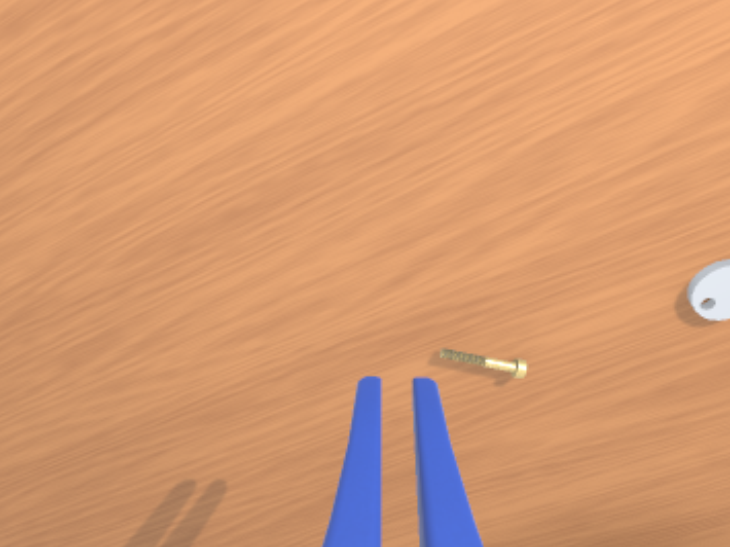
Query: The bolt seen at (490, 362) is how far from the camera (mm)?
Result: 189 mm
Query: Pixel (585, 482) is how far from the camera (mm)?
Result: 221 mm
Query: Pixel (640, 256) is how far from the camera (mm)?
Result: 173 mm
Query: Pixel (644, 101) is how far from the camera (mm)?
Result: 151 mm
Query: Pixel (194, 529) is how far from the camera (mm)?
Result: 241 mm
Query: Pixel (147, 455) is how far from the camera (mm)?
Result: 220 mm
